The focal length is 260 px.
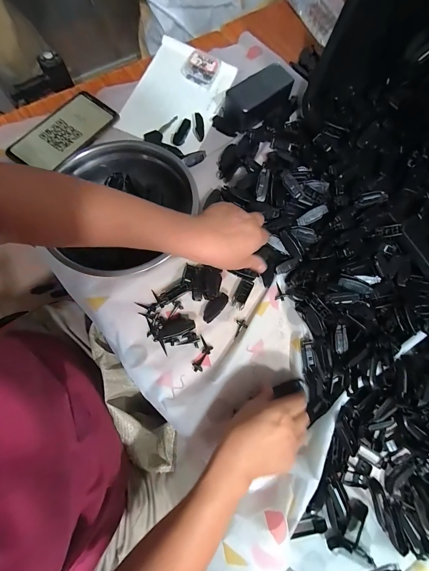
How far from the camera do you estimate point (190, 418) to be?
1.156 feet

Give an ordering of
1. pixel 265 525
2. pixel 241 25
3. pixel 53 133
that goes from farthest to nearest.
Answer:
1. pixel 241 25
2. pixel 53 133
3. pixel 265 525

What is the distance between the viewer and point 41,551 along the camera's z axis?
0.643ft

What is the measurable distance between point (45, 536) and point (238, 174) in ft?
1.634

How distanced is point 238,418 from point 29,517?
0.616 feet

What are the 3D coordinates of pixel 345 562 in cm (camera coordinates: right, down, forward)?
(16.0, 33.7, 28.9)

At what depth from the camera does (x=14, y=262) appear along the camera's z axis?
3.074 feet

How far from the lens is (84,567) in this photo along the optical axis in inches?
14.15

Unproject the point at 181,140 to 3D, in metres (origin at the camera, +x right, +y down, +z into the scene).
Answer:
(-0.050, -0.246, 0.474)

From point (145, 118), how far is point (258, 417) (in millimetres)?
508

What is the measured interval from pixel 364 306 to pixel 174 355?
0.986ft

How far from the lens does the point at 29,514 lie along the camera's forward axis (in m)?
0.201

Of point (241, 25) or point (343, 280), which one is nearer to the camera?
point (343, 280)

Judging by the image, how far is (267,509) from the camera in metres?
0.299

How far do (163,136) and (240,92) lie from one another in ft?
0.501

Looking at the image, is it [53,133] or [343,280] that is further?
[53,133]

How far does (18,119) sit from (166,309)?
1.300ft

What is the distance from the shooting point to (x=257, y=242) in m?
0.323

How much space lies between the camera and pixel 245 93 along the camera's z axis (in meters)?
0.467

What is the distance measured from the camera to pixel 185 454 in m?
0.423

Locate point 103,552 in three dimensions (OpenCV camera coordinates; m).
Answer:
(-0.149, 0.371, 0.369)

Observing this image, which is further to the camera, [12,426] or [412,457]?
[412,457]

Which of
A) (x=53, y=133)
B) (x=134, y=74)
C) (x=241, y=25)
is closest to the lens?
(x=53, y=133)
